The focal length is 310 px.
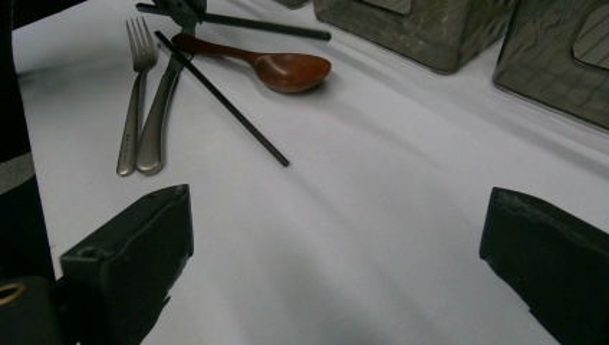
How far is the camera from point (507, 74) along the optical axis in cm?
18.8

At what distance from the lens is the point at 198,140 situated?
219 mm

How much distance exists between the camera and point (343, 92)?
0.722 feet

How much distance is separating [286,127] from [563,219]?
0.164 meters

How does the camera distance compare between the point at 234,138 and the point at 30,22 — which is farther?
the point at 30,22

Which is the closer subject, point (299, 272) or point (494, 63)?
point (299, 272)

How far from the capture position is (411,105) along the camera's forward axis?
0.200m

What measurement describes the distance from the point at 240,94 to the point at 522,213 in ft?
0.688

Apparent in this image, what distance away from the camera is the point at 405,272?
13.7cm

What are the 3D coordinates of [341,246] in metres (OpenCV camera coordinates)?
(0.018, 0.036, 0.150)

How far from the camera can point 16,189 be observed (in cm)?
32.0

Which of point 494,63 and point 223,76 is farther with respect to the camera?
point 223,76

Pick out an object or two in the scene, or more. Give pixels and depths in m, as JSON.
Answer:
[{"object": "metal fork", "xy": [135, 95], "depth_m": 0.264}]

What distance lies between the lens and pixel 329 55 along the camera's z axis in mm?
253

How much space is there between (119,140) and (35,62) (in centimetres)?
22.9

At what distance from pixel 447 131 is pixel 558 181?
0.058 m

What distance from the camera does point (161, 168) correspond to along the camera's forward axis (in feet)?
0.681

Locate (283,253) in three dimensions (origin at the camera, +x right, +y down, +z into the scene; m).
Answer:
(-0.010, 0.040, 0.154)
